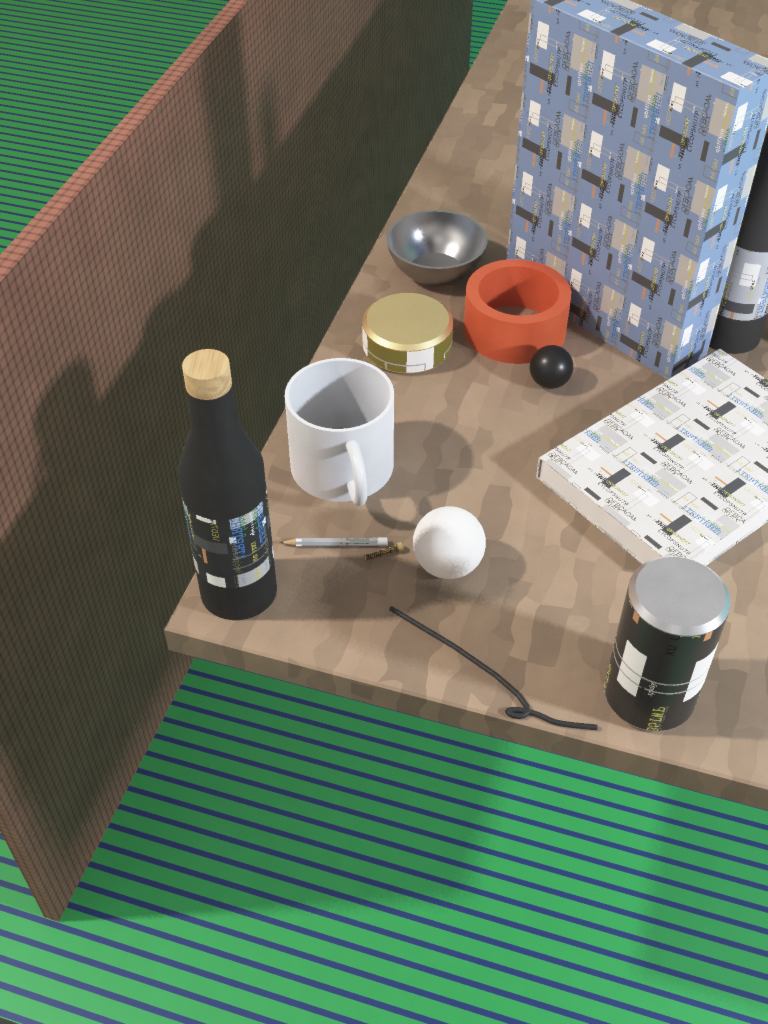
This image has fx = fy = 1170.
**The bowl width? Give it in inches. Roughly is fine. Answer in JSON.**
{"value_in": 4}

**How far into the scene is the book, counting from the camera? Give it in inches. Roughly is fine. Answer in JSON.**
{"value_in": 38}

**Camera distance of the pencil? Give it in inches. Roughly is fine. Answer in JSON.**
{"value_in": 37}

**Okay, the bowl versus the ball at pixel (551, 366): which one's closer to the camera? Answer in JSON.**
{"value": "ball"}

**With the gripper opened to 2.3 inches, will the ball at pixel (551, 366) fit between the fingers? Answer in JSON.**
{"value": true}

